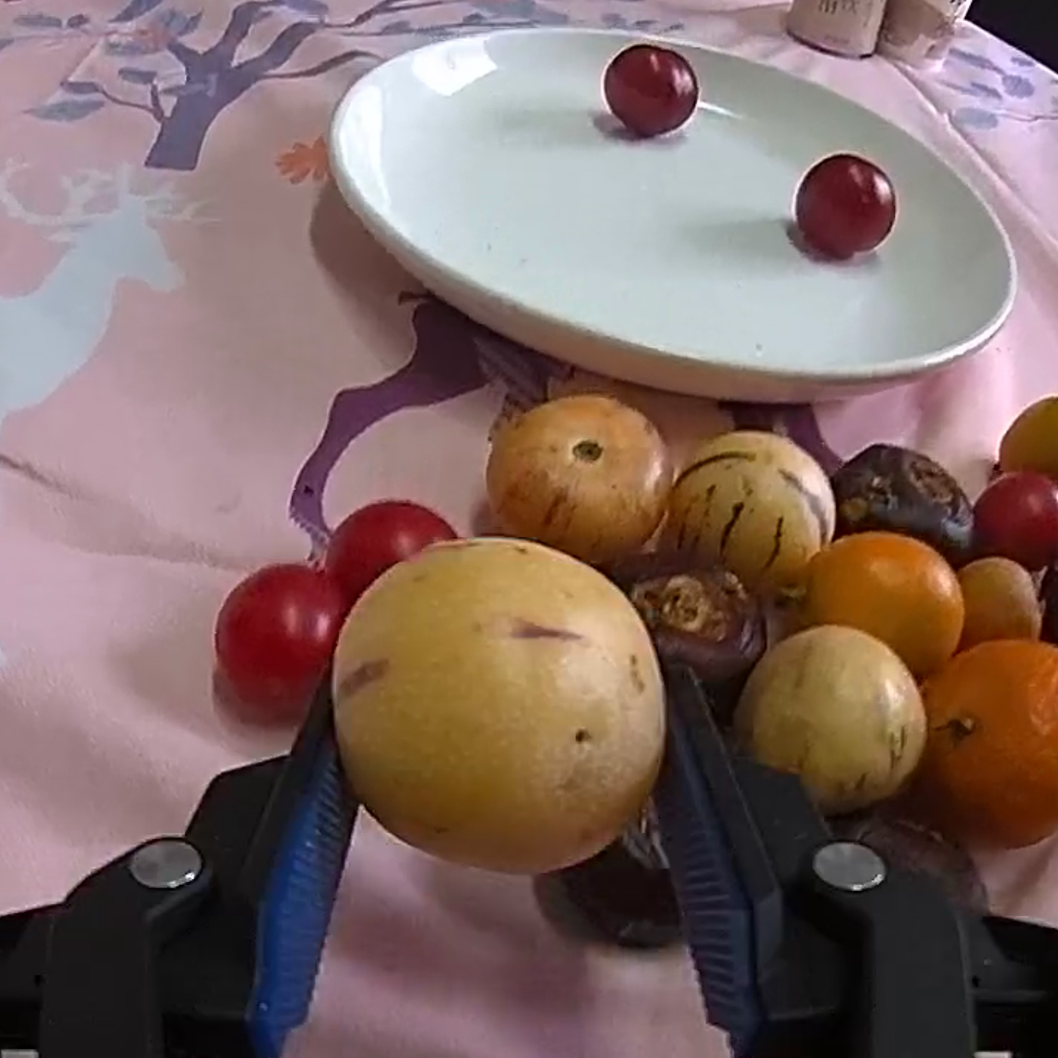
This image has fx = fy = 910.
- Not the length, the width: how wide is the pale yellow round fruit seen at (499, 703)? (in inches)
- Around 1.5 in, I'd say.
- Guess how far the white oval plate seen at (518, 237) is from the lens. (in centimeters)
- I'd say 31.1 cm.
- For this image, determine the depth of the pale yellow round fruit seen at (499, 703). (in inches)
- 3.6 in or so.
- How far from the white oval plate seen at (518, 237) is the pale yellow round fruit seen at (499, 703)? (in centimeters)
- It comes to 24.3 cm.
